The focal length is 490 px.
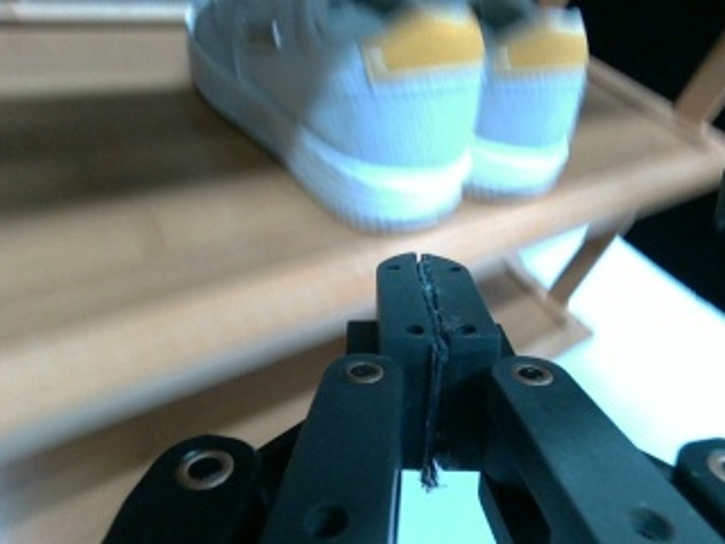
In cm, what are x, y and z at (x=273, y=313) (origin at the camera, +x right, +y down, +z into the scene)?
(-2.6, 1.2, 14.2)

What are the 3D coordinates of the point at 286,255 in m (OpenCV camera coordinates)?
(-0.025, -0.006, 0.161)

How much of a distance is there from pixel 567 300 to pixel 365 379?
405mm

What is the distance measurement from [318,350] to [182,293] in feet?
0.730

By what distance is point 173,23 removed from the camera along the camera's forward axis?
26.4 centimetres

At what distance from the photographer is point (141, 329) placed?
0.130m

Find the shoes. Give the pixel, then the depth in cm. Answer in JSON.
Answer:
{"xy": [395, 103], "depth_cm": 15.5}

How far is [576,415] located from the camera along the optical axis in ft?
0.200

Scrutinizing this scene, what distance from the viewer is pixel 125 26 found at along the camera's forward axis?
0.830ft

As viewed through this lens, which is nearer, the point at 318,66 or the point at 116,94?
the point at 318,66

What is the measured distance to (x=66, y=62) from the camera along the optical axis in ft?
0.712

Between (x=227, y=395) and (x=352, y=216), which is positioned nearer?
(x=352, y=216)

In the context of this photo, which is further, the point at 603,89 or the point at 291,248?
the point at 603,89

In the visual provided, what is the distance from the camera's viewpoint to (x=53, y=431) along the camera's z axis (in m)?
0.114

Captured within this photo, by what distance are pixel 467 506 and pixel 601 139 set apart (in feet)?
0.761

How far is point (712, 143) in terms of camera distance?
296 mm

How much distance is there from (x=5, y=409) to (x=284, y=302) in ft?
0.228

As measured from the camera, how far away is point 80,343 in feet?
0.407
